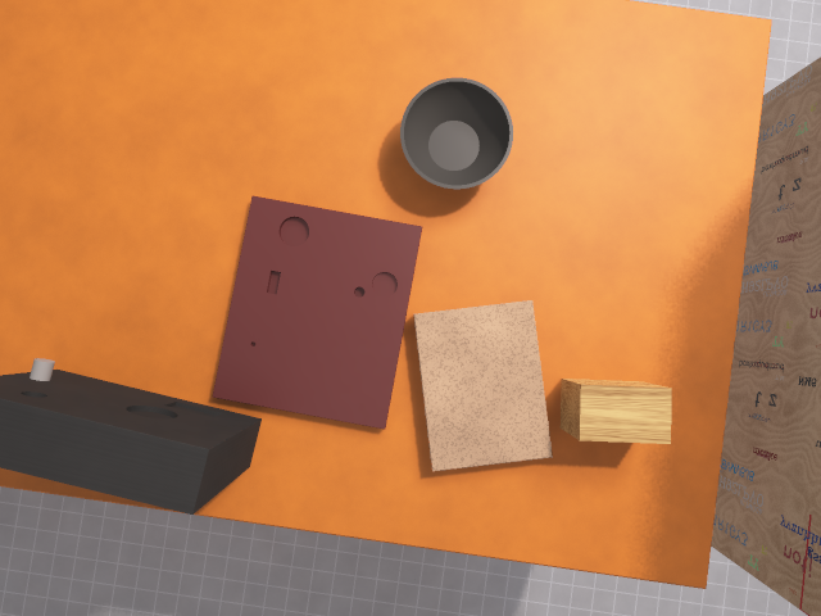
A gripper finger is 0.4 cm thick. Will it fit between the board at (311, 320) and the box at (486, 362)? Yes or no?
Yes.

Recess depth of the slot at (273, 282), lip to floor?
0.6 cm.

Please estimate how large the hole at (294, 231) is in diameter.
3.0 cm.

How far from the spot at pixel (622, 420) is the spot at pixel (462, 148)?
29.5 cm.

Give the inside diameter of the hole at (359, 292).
1.0 cm.

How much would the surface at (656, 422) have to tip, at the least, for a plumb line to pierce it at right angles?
0°.

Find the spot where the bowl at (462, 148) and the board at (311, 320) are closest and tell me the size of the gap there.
4.3 cm.

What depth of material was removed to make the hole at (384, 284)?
0.5 cm.

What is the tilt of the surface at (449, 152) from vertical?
90°.

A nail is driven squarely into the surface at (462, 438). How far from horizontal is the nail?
90°.

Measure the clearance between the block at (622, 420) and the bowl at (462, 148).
20.0 cm.

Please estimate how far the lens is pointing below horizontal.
87°.

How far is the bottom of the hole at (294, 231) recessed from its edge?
0.6 cm.

